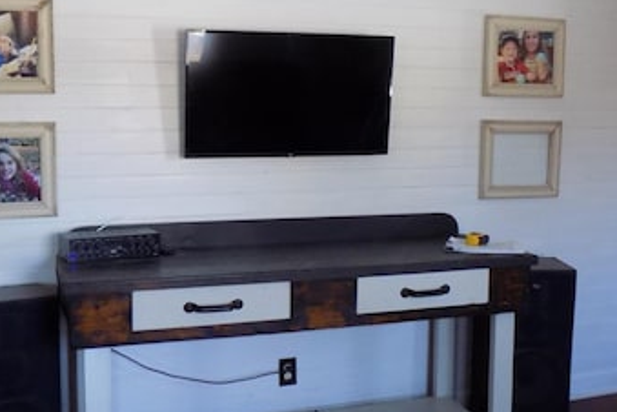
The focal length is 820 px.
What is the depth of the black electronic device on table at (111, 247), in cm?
302.5
